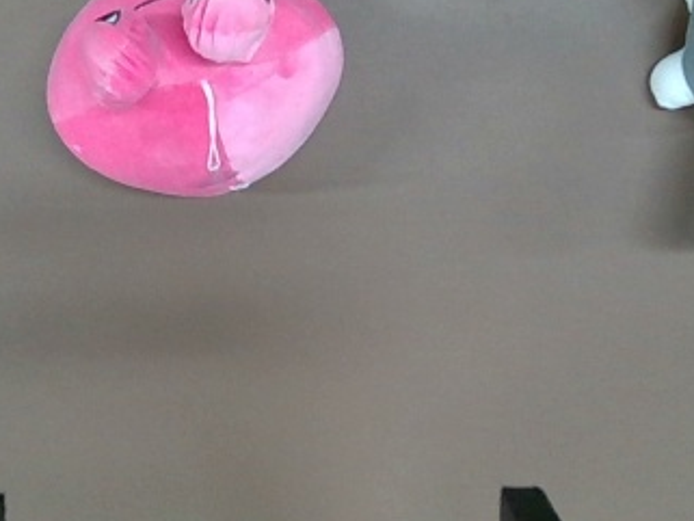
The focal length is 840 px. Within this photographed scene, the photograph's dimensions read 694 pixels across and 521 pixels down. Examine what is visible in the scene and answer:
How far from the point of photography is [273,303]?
0.652 m

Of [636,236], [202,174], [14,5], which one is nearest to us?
[202,174]

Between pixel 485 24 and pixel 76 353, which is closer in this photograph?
pixel 485 24

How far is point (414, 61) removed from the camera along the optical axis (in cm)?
60.5

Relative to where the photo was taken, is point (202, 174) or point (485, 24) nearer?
point (202, 174)

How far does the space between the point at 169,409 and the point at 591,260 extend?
1.147 ft

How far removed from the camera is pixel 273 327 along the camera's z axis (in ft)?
2.156

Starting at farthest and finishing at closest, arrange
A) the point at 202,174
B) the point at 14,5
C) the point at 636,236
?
1. the point at 636,236
2. the point at 14,5
3. the point at 202,174

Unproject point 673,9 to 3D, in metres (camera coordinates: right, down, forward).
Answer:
(0.234, -0.180, 0.597)

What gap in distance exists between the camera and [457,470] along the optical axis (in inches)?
27.17

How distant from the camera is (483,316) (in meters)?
0.657

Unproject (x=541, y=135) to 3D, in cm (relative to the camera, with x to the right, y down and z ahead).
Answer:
(14.3, -9.3, 62.1)

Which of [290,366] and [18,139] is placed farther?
[290,366]

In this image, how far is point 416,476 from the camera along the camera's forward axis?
69.1 centimetres

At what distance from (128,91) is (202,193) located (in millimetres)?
118

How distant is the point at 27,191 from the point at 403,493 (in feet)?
1.256

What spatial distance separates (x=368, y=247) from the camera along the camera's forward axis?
641mm

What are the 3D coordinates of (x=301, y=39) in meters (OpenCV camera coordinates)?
(-0.027, -0.130, 0.486)

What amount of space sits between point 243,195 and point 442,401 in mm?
226

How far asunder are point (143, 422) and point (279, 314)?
0.471 ft

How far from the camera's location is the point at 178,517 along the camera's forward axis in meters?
0.698

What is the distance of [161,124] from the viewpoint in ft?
1.568

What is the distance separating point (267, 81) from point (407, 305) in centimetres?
24.4
